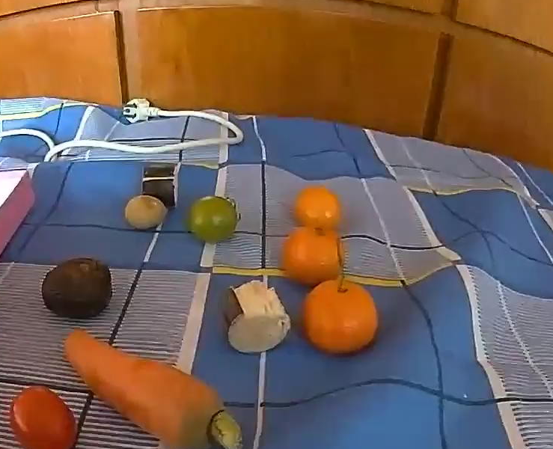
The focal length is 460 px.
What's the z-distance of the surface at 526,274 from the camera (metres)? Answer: The range from the camera to the surface at 526,274 is 0.326 m.
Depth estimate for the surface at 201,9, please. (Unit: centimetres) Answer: The surface at 201,9 has a depth from the camera of 50.3 cm.
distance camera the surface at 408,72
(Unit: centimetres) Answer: In this image, the depth of the surface at 408,72 is roughly 55.1 cm.
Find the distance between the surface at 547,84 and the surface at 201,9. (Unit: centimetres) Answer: Straight-line distance, the surface at 547,84 to the surface at 201,9: 46.1 cm.
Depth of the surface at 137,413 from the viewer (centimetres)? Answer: The surface at 137,413 has a depth from the camera of 16.6 cm.
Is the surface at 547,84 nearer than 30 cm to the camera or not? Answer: no
